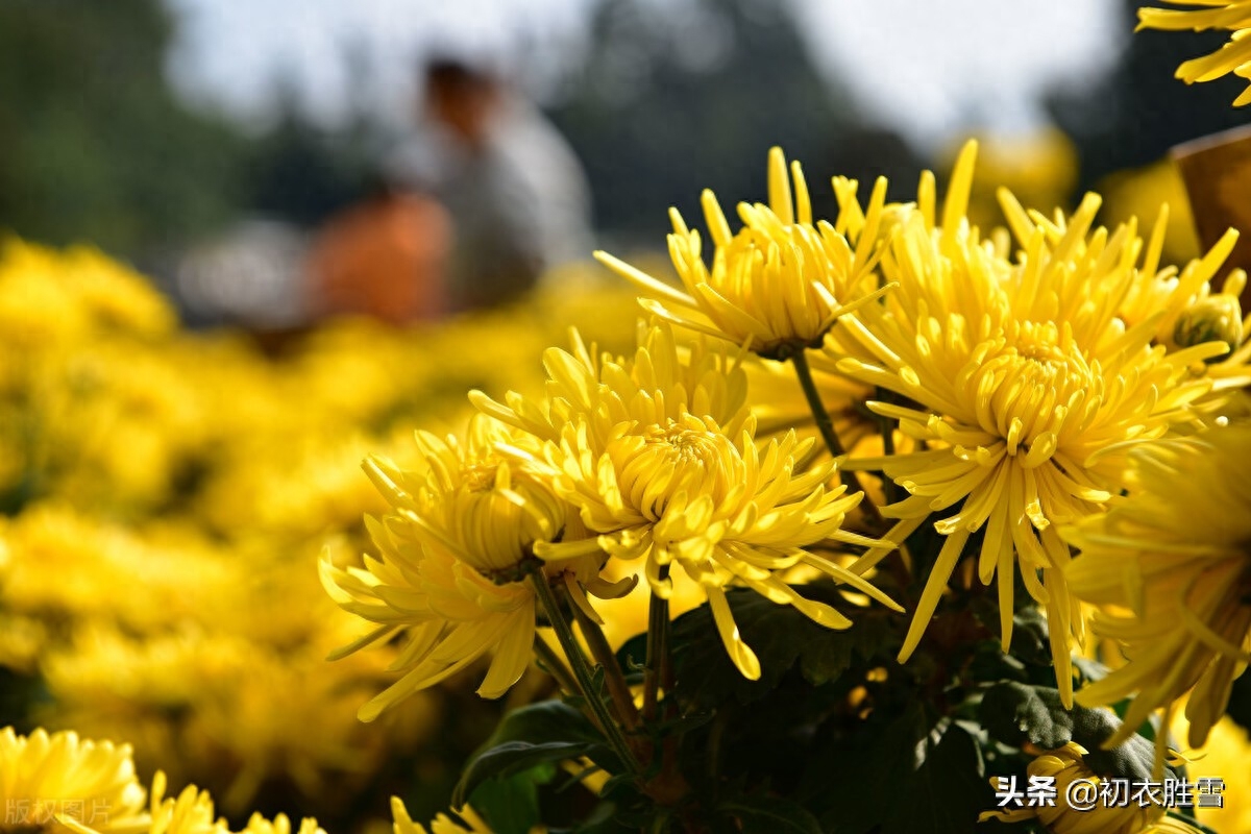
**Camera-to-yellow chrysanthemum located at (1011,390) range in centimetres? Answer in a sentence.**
From the viewpoint of this photo, the yellow chrysanthemum located at (1011,390) is 43.9 cm away.

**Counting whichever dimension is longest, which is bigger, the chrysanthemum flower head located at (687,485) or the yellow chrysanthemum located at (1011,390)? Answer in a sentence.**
Comparing the chrysanthemum flower head located at (687,485) with the yellow chrysanthemum located at (1011,390) by longest dimension, the larger is the yellow chrysanthemum.

